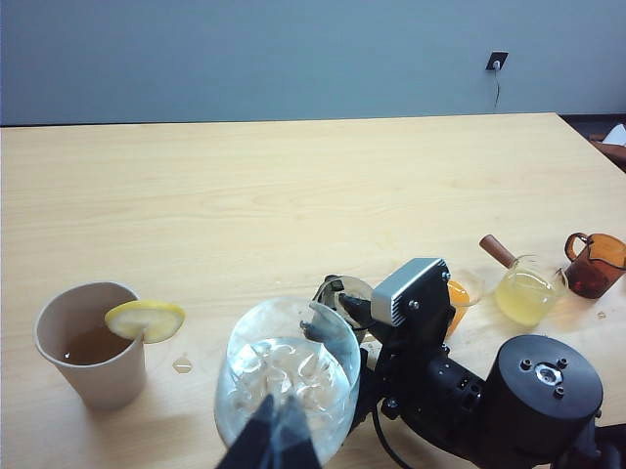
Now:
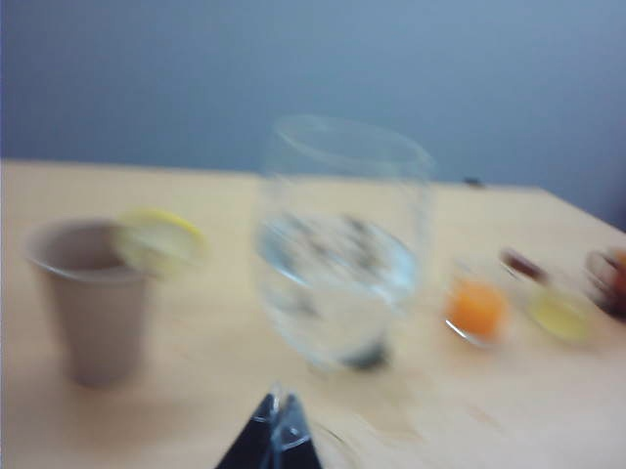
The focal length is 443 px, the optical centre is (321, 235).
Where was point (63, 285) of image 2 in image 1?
[69, 371]
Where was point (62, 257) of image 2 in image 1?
[64, 316]
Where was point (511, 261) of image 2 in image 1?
[487, 246]
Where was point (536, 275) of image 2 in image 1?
[507, 263]
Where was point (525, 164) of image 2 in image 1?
[556, 30]
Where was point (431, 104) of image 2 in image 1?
out of view
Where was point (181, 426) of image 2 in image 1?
[182, 446]
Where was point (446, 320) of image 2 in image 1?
hidden
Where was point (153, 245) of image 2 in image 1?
[140, 322]
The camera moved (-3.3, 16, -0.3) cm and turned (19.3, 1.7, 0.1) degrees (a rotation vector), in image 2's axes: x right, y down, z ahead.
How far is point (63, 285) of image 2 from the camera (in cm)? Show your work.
Same point in image 1: (69, 371)
Lens distortion: small
Without the rotation = (69, 371) rotated by (-19.3, -1.7, -0.1) degrees = (1, 567)
Disparity in y = 567 - 285 = 282 px
Pixels from centre = 567 - 235 = 332 px
Depth = (focal length × move down - pixels from centre × move ahead) / disparity = (443 × 16 - 332 × (-0.3)) / 282 = (7088 - (-99.6)) / 282 = 7187.6 / 282 = 25.5 cm
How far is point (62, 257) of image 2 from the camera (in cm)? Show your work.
Same point in image 1: (64, 316)
Lens distortion: small
Without the rotation = (64, 316) rotated by (-19.3, -1.7, -0.1) degrees = (10, 491)
Disparity in y = 491 - 257 = 234 px
Pixels from centre = 491 - 235 = 256 px
Depth = (focal length × move down - pixels from centre × move ahead) / disparity = (443 × 16 - 256 × (-0.3)) / 234 = (7088 - (-76.8)) / 234 = 7164.8 / 234 = 30.6 cm
